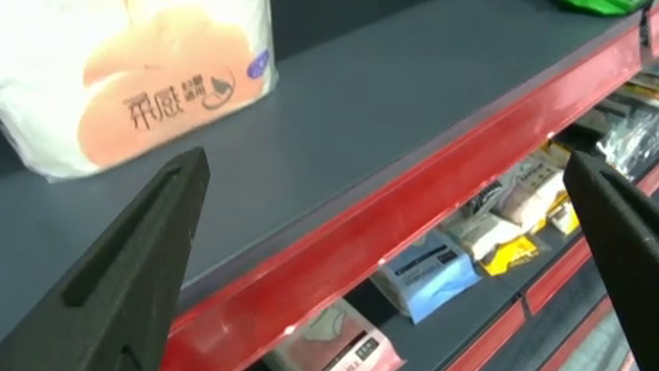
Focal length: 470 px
Question: How much farther than the shelved pack located at (114, 37) is the surface at (526, 356) from the camera? I need it in centimeters. Use a full sentence.
Answer: The surface at (526, 356) is farther from the camera than the shelved pack located at (114, 37) by 73.9 cm.

Question: How much distance separates the camera from the surface at (276, 219)? I need it in centimeters. Use a full sentence.
Answer: Along the camera's viewing axis, the surface at (276, 219) is 23.4 cm out.

Question: closest to cam between the surface at (73, 198) and the surface at (588, 51)? Use a full sentence.
Answer: Of the surface at (588, 51) and the surface at (73, 198), the one nearer the lens is the surface at (73, 198).

Question: Tell me the distance from the viewpoint to the surface at (67, 172). I need it in centimeters. Use a full sentence.
Answer: The camera sees the surface at (67, 172) at a depth of 26.6 cm.

Question: Does the surface at (456, 26) or the surface at (294, 211) sit farther from the camera? Use a full sentence.
Answer: Of the surface at (456, 26) and the surface at (294, 211), the one with the larger depth is the surface at (456, 26).

Question: Judging from the image, how far is the shelved pack located at (114, 37) from the surface at (73, 198)? I need it in centimeters. Use a full sentence.
Answer: Measured point to point, the shelved pack located at (114, 37) and the surface at (73, 198) are 9.0 cm apart.

